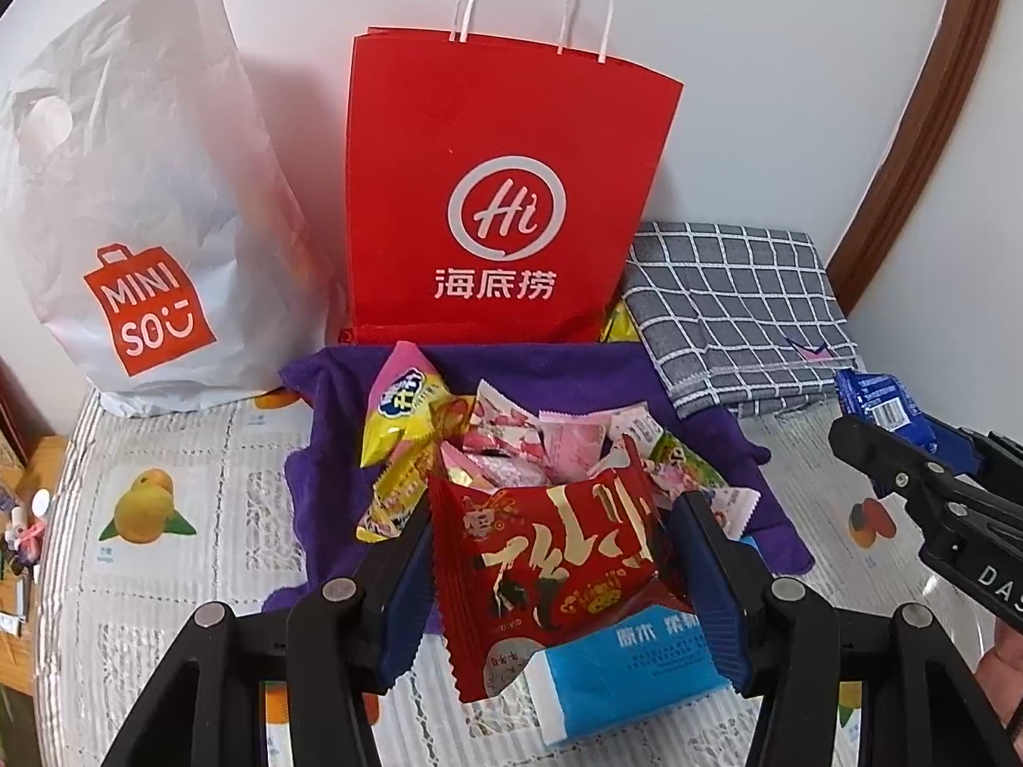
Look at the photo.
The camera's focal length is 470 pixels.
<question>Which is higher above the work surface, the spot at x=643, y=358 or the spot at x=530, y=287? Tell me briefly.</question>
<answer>The spot at x=530, y=287 is higher.</answer>
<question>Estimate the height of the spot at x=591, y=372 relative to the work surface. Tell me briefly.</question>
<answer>It's 1.6 cm up.</answer>
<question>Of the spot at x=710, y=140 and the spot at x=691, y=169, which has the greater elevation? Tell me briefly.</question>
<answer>The spot at x=710, y=140 is higher.</answer>
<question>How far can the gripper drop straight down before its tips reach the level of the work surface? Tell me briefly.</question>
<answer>I'd estimate 17.5 cm.</answer>
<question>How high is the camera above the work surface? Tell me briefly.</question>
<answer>It's 28.8 cm up.</answer>
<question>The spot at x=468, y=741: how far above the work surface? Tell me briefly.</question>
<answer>Its height is 0.0 cm.</answer>
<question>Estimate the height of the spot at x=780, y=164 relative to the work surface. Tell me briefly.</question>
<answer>It's 20.9 cm up.</answer>
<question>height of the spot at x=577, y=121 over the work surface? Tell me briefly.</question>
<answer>Its height is 22.4 cm.</answer>
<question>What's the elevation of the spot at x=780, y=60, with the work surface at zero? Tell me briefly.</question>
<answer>Its height is 33.3 cm.</answer>
